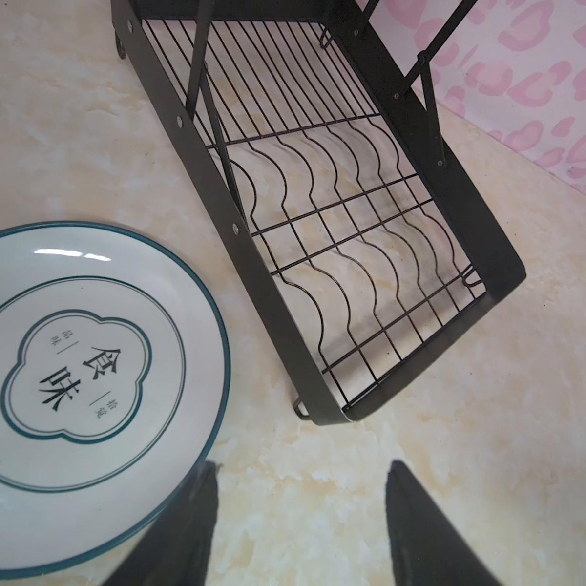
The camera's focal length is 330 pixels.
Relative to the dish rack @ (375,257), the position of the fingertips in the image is lower.
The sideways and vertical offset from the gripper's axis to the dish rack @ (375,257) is 8.9 cm right and 4.4 cm down.
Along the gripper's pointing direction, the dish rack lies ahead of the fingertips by 28.2 cm.
